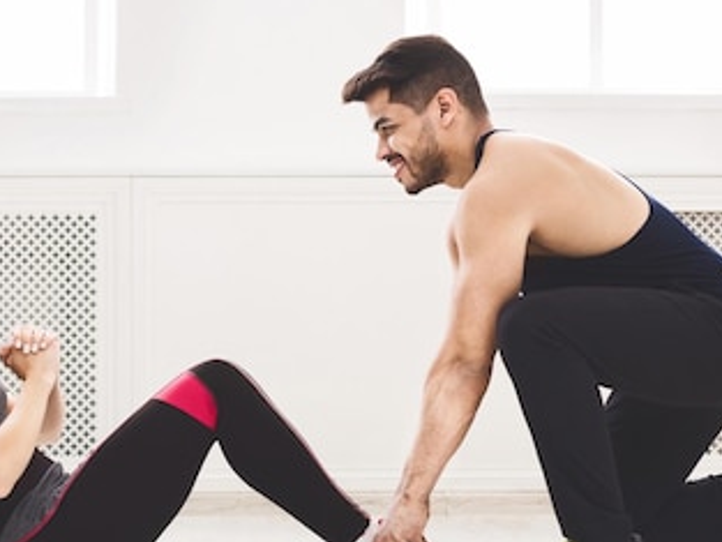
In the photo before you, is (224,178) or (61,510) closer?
(61,510)

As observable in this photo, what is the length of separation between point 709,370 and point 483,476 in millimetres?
1452

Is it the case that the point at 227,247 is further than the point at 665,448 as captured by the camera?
Yes

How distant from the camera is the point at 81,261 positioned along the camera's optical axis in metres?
4.02

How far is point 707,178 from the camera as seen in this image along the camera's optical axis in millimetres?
4032

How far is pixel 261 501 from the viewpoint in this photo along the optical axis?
3.98 m

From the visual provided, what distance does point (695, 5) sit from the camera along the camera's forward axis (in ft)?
15.1

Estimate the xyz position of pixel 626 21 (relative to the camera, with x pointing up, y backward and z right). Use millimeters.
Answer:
(690, -4573, 734)

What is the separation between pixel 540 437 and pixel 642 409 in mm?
374

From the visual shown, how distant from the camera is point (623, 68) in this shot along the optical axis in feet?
15.0

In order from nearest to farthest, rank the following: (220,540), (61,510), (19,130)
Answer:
(61,510) → (220,540) → (19,130)

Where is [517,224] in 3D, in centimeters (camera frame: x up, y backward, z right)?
(7, -251, 24)

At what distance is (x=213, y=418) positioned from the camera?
248cm

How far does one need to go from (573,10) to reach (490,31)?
0.23 m

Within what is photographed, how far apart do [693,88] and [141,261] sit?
64.8 inches

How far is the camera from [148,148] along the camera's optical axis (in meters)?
4.26

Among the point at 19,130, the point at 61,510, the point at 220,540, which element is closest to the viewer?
the point at 61,510

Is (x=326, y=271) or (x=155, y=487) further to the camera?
(x=326, y=271)

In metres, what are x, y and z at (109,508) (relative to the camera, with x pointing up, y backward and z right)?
(-0.35, -2.41, -0.37)

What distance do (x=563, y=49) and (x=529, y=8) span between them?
0.15 m

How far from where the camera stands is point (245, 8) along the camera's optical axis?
425cm

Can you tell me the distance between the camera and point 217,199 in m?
4.01

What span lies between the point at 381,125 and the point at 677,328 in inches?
22.4
